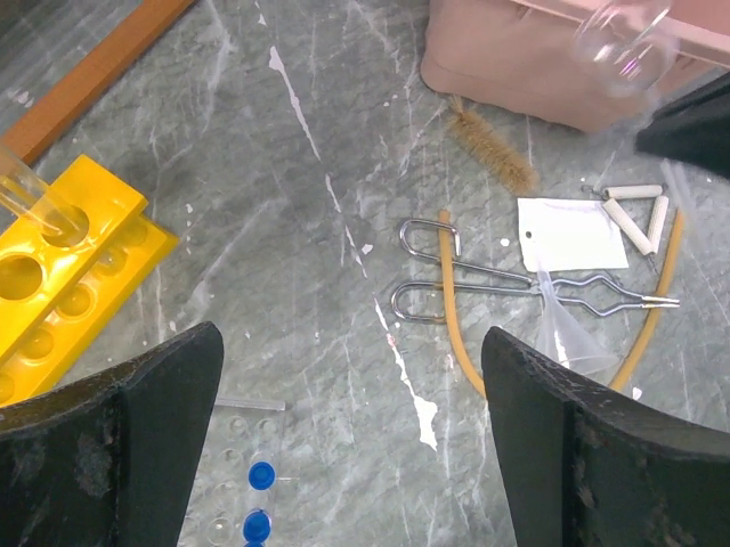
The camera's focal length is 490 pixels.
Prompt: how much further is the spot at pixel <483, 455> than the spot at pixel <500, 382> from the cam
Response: It's 8.9 in deeper.

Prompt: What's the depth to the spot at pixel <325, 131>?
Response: Around 14.9 in.

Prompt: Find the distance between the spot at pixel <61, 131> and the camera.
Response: I'd say 13.0 in.

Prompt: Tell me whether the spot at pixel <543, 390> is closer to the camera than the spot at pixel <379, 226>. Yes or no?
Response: yes

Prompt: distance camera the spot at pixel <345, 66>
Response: It's roughly 15.5 in from the lens.

